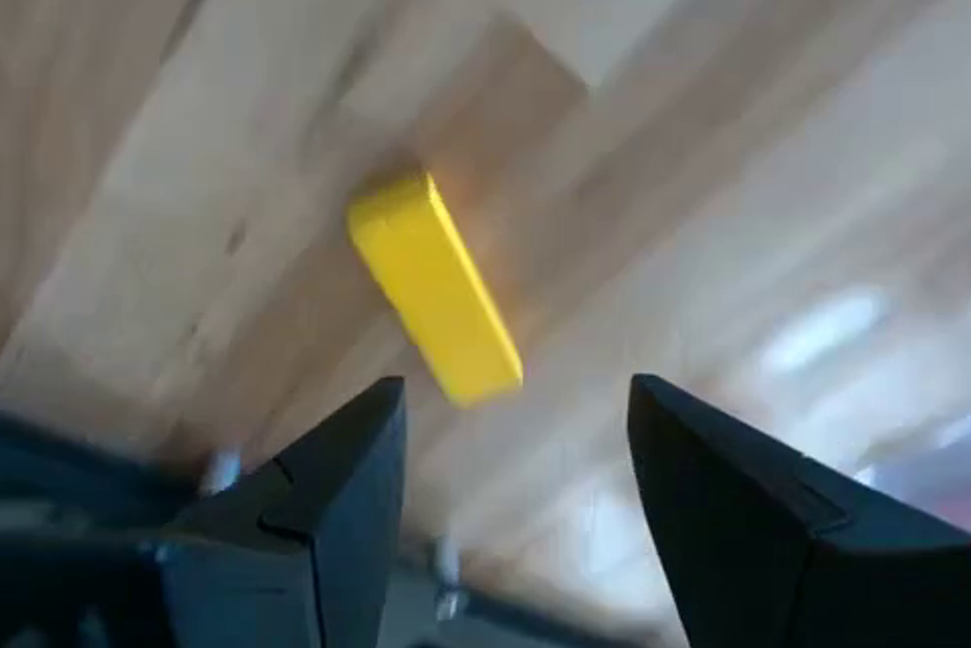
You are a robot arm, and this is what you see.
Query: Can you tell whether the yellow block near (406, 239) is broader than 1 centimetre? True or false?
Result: true
